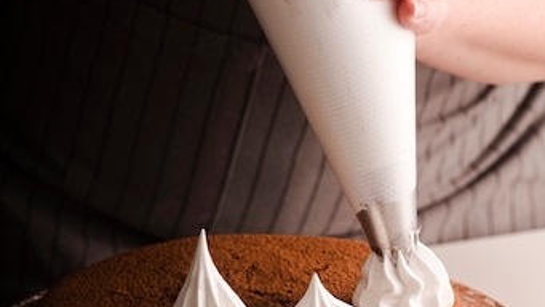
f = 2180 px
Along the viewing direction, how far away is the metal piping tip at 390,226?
116cm

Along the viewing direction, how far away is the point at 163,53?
148cm

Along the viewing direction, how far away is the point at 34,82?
154cm

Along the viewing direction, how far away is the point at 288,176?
152cm

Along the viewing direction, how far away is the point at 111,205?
153cm

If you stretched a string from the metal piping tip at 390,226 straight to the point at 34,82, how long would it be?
46cm

